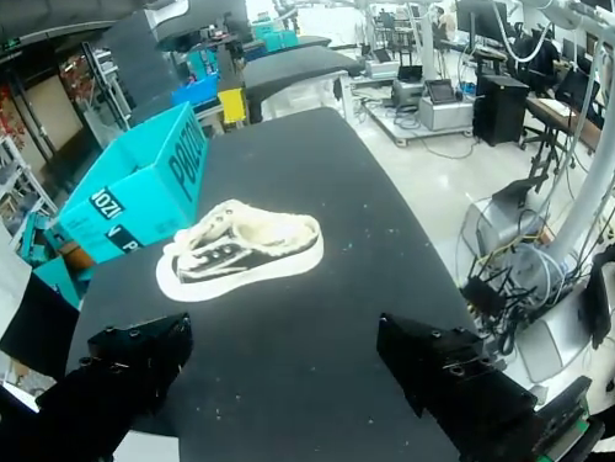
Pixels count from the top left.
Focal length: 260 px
<question>Find which of the shoe at column 241, row 244 and the teal shoebox at column 137, row 195 lies farther from the camera.</question>
<answer>It would be the teal shoebox.</answer>
<question>Please work out how wide the shoe at column 241, row 244 is.</question>
<answer>11.9 cm</answer>
<question>need distance the shoe at column 241, row 244 to the teal shoebox at column 137, row 195</question>
<answer>About 25.0 cm, straight-line.</answer>
